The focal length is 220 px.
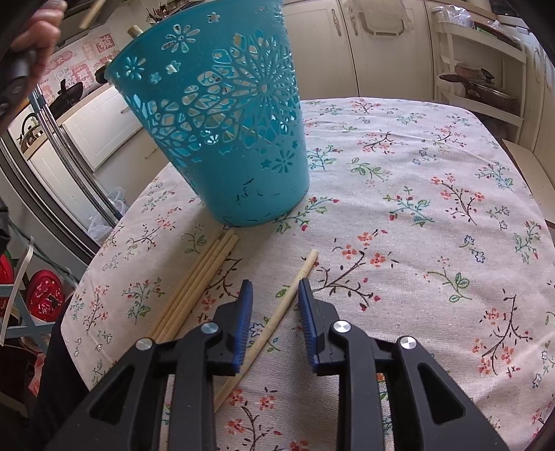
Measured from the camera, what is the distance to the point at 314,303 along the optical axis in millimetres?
97

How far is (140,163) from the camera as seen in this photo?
1.061m

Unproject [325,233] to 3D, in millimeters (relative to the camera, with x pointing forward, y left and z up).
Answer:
(152, -34, -5)

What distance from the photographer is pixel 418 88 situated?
674 mm

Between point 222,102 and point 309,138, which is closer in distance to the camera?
point 222,102

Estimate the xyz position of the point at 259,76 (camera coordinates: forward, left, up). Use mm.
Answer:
(99, 10, 82)

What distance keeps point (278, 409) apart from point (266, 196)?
5.39 inches

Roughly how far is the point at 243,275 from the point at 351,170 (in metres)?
0.132

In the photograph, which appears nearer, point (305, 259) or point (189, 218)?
point (305, 259)

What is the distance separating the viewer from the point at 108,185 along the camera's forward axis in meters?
0.895

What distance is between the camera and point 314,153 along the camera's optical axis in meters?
0.226

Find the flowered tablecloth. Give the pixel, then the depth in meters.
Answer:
(418,216), 0.136 meters

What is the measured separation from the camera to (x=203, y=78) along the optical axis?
8.6 cm

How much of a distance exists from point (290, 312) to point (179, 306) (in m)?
0.081

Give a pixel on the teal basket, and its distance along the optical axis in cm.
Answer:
(220, 113), 10.4 cm

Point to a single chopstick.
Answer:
(276,315)

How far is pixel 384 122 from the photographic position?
23.6 centimetres

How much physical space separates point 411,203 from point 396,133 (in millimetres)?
121

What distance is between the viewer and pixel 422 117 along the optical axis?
225 millimetres

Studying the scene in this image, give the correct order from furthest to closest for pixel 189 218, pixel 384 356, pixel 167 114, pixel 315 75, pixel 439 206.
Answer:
1. pixel 315 75
2. pixel 189 218
3. pixel 439 206
4. pixel 167 114
5. pixel 384 356
